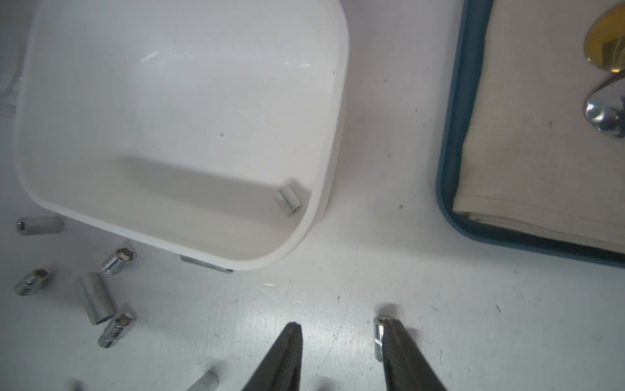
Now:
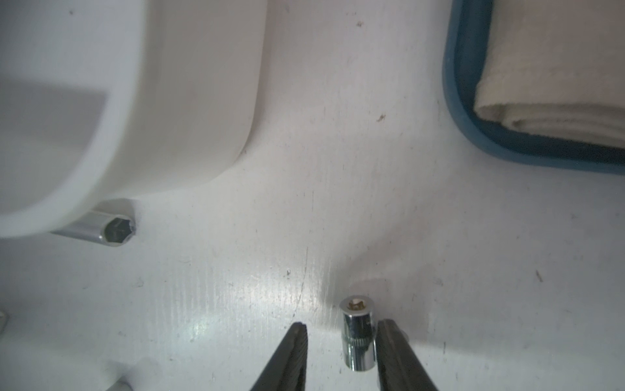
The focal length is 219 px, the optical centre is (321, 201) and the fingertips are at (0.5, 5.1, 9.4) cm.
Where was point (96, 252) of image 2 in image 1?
[208, 276]
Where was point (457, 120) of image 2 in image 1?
[443, 212]
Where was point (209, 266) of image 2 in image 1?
[286, 290]
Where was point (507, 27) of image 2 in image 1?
[466, 174]
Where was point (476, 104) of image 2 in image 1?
[453, 208]
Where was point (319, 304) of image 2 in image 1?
[358, 319]
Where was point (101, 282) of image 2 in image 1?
[208, 296]
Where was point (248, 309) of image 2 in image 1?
[310, 321]
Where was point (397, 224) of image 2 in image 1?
[409, 270]
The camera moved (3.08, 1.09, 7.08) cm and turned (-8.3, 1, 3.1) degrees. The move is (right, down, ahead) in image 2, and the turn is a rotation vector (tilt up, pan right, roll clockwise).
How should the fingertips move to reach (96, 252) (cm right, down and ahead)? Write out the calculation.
Match in image 1: (208, 276)
Lens distortion: small
With the camera's turn undone = (208, 276) rotated by (8.3, -1, -3.1) degrees = (211, 248)
Parallax in x = 211 - 96 = 115 px
Pixels from centre = 211 - 321 = -110 px
Depth = (focal length * move right - pixels from centre * move ahead) / parallax = (219 * 3.08 - (-110) * 7.08) / 115 = (674.52 - (-778.8)) / 115 = 1453.32 / 115 = 12.6 cm
Right of the camera ~ -13.0 cm
Down from the camera ~ 2.7 cm
Offset = (right, down, depth) - fingertips = (-13.0, 2.7, 12.6) - (0.5, 5.1, 9.4) = (-13.5, -2.4, 3.2) cm
Between the fingers? no
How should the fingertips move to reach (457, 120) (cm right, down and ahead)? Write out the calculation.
Match in image 1: (443, 212)
Lens distortion: small, but non-square pixels can throw off triangulation
Depth by eye ~ 8.7 cm
Right of the camera ~ 5.4 cm
Down from the camera ~ -3.0 cm
Offset = (right, down, depth) - fingertips = (5.4, -3.0, 8.7) - (0.5, 5.1, 9.4) = (4.9, -8.1, -0.7) cm
Between the fingers? no
